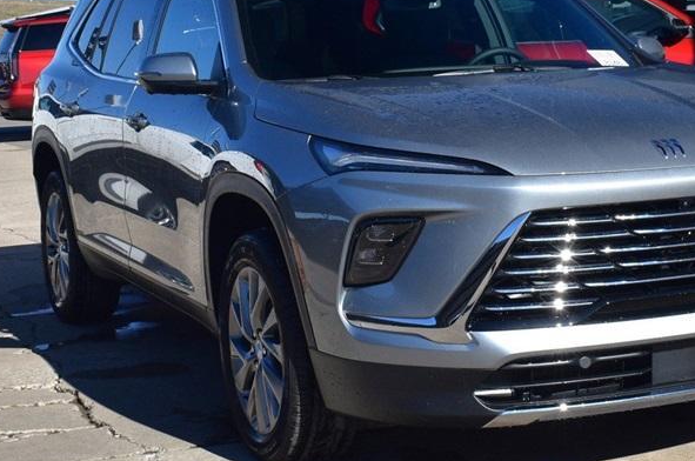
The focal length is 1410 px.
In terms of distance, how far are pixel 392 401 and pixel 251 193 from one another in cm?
93

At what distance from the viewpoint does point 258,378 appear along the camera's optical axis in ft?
16.1

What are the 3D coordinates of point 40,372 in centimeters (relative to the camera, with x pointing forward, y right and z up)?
(663, -141, -65)

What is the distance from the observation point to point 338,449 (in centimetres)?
477

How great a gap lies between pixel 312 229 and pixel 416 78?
3.30ft

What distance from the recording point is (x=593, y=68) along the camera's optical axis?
5363 mm

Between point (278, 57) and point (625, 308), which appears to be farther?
point (278, 57)

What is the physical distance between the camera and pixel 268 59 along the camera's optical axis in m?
5.27

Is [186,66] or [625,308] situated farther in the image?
[186,66]

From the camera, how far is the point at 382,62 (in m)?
5.32

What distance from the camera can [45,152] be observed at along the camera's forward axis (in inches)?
307

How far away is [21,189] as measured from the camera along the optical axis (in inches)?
598

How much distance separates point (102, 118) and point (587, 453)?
114 inches

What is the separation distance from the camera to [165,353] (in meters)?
6.92

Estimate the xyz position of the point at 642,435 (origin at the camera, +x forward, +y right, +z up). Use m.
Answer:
(5.04, 1.06, -0.74)

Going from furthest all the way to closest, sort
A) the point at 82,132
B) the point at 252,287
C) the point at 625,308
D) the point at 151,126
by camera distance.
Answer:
the point at 82,132
the point at 151,126
the point at 252,287
the point at 625,308

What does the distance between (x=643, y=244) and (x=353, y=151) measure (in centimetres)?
93

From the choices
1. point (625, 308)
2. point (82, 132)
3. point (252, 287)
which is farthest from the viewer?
point (82, 132)

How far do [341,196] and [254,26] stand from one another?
1.37m

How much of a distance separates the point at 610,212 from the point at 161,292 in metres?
2.47

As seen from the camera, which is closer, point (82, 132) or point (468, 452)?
point (468, 452)

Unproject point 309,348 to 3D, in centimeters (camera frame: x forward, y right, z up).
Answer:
(446, -12, -37)

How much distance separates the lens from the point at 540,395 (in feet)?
13.8
